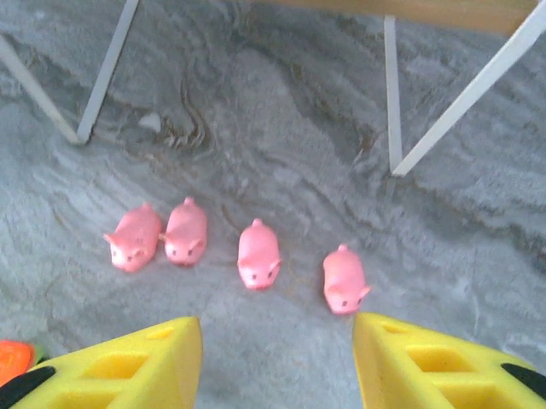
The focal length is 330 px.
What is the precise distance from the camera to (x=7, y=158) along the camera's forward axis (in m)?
0.28

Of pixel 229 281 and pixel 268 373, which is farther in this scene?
pixel 229 281

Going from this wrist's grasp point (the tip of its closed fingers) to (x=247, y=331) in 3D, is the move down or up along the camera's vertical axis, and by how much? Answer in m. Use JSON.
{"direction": "down", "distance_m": 0.057}

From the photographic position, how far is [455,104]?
20.8 cm

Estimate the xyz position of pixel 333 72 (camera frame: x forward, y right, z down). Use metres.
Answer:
(0.344, 0.061, -0.137)

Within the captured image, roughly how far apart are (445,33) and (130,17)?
13.78 inches

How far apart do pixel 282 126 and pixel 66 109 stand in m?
0.20

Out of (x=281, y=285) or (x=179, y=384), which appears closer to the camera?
(x=179, y=384)

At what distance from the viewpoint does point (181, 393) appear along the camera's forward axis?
0.08 metres

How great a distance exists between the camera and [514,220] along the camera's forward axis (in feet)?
0.97

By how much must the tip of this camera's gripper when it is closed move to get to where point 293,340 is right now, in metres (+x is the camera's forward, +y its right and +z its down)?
(0.151, 0.013, 0.064)

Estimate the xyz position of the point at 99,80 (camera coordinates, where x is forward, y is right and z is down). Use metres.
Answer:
(0.314, -0.166, -0.119)

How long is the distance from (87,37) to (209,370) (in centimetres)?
33.7

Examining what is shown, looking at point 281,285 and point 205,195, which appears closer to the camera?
point 281,285

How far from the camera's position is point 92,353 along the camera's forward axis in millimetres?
70

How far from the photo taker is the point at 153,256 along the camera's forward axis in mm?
258

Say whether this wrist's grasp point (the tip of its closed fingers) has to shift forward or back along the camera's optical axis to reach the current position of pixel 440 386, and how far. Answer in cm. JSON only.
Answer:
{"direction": "back", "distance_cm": 3.6}

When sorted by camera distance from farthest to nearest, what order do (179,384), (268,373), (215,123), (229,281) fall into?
1. (215,123)
2. (229,281)
3. (268,373)
4. (179,384)

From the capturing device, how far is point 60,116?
249 millimetres

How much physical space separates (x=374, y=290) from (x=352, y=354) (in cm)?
5.2

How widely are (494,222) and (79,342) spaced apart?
0.35m

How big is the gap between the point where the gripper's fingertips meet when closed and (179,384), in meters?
0.03

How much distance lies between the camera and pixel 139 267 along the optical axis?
0.25 metres

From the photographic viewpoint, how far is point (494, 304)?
0.873ft

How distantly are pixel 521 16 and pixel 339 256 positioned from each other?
171 mm

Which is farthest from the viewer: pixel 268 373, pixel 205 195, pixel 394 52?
pixel 394 52

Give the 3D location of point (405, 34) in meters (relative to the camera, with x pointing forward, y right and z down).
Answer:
(0.374, 0.149, -0.193)
